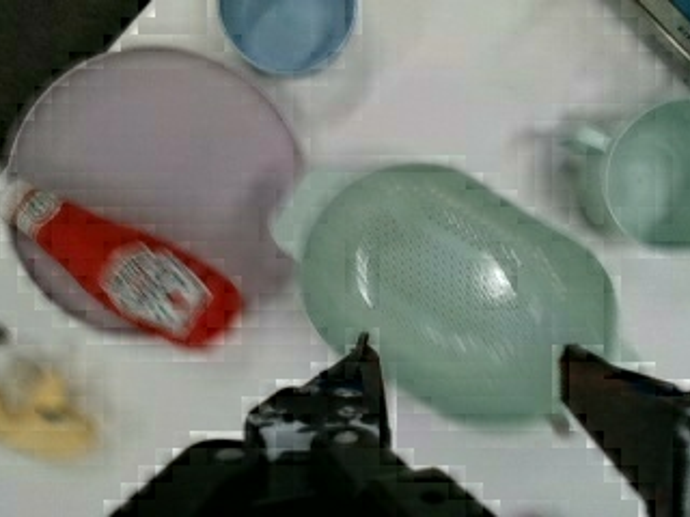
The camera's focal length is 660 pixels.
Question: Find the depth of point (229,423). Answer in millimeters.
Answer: 581 millimeters from the camera.

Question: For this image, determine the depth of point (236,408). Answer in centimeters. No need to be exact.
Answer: Maybe 58 centimeters.

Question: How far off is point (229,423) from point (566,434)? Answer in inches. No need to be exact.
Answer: That's roughly 11 inches.

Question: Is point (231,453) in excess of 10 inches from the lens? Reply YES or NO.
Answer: NO.

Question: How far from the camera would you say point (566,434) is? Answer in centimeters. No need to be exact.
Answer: I'd say 58 centimeters.

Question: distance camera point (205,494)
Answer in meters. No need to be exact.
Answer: Around 0.09 meters.

